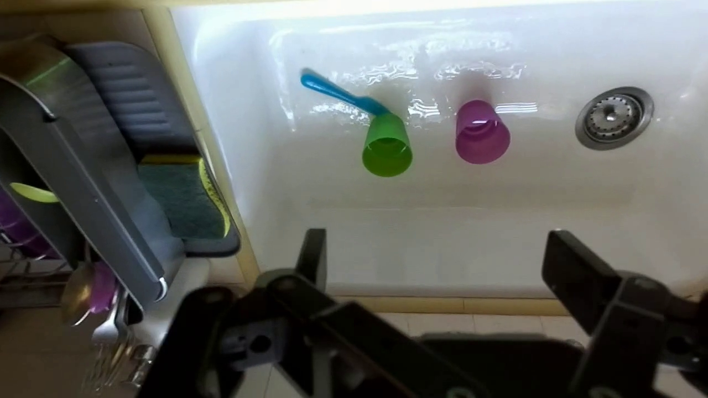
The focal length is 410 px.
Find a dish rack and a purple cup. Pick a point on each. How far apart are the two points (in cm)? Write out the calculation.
Dish rack: at (95, 193), depth ≈ 38.9 cm
Purple cup: at (481, 135), depth ≈ 58.5 cm
Difference in the image plane ≈ 43.8 cm
Depth difference = 58.5 − 38.9 = 19.6 cm
Distance = √(difference in the image plane² + depth difference²) = √(43.8² + 19.6²) = 48.0 cm
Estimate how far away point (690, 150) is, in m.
0.63
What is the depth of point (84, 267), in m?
0.44
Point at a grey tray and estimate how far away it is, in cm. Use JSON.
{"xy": [124, 89], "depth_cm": 42.4}
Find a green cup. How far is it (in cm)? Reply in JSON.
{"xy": [387, 131], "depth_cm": 61.6}
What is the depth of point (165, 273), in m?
0.52
